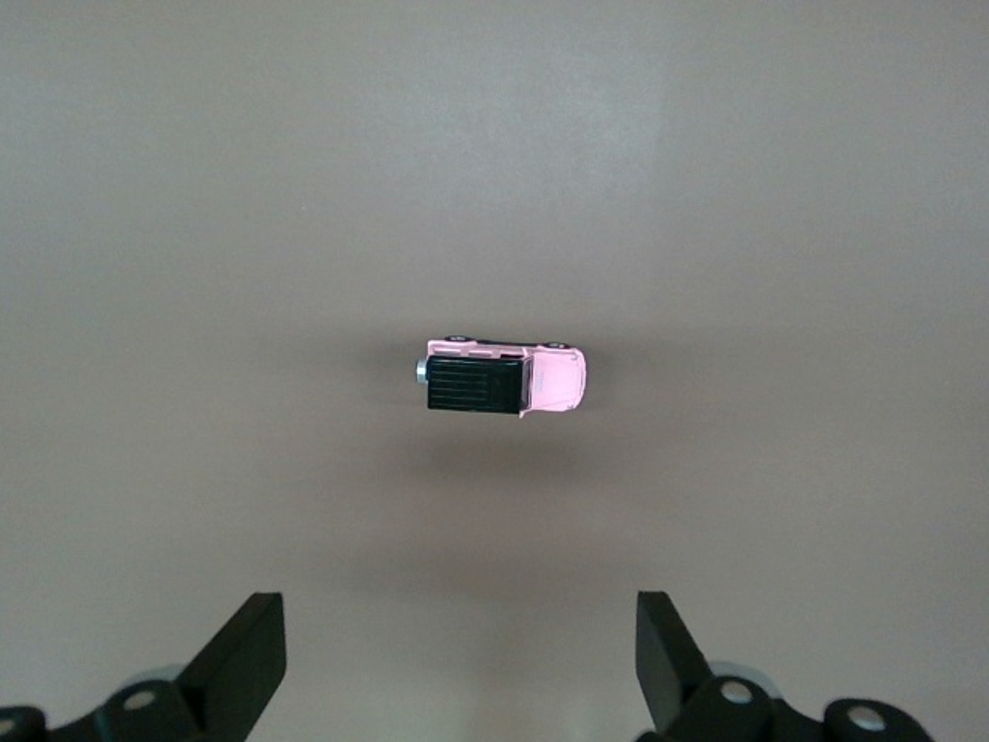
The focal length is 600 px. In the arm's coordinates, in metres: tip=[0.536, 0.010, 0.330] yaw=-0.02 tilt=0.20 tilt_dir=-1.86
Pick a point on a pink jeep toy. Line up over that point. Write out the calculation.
Pink jeep toy: at (469, 374)
Going straight down, the gripper lands at: (504, 358)
Gap right in the image ≈ -0.025 m
Gap up in the image ≈ -0.009 m
Image right, in the arm's axes = (cos(yaw), sin(yaw)) = (cos(-0.02), sin(-0.02)) = (1.000, -0.020)
Image up, in the arm's axes = (-sin(yaw), cos(yaw)) = (0.020, 1.000)
Move = gap right × image right + gap up × image up = -0.025 × (1.000, -0.020) + (-0.009) × (0.020, 1.000) = (-0.025, -0.008) m
Goal = tip + move = (0.536, 0.010) + (-0.025, -0.008) = (0.511, 0.002) m
Length of the move = √((-0.025)² + (-0.008)²) = 0.026 m
Lined up already (within 0.02 m)? 0.026 ≥ 0.02, so no
